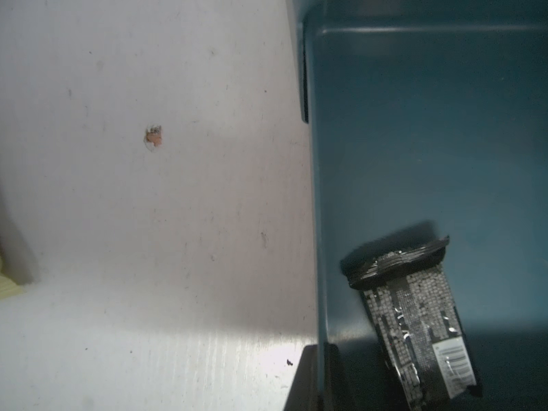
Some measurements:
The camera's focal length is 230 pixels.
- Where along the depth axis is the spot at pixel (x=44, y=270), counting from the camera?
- Close to 13.8 centimeters.
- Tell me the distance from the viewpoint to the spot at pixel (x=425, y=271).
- 10.3 centimeters, roughly.
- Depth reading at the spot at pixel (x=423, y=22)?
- I'd estimate 11.3 centimeters.
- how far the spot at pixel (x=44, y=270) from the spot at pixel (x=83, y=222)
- About 3.1 centimeters, straight-line.
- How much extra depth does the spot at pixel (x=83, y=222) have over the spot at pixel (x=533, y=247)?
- 3.8 centimeters farther.
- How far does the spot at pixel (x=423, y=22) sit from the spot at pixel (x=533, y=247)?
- Around 12.2 centimeters, point to point.
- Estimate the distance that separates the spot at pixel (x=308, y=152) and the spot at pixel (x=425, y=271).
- Approximately 8.2 centimeters.
